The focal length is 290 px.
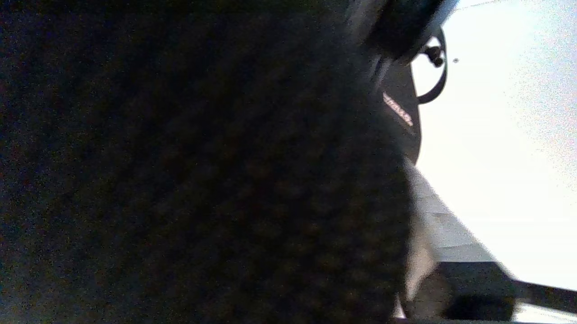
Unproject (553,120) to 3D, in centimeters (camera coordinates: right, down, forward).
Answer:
(39.8, -6.8, 43.9)

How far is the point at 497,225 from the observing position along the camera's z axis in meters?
0.471

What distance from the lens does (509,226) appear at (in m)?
0.462

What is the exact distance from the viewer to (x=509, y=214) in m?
0.464

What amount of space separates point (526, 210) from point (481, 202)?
0.196 ft

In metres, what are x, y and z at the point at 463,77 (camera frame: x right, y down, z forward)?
(0.309, -0.157, 0.518)

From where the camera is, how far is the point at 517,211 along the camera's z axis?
0.459m

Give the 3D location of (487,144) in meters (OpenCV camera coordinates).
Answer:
(0.334, -0.036, 0.491)

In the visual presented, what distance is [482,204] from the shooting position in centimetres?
48.7

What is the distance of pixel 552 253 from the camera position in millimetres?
429

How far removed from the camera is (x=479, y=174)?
49.4 cm

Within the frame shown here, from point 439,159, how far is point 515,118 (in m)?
0.129

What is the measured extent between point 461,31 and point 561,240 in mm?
368

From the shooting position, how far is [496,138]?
0.485 meters

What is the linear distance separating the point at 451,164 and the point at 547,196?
0.139 metres

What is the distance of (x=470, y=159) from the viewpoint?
505 mm
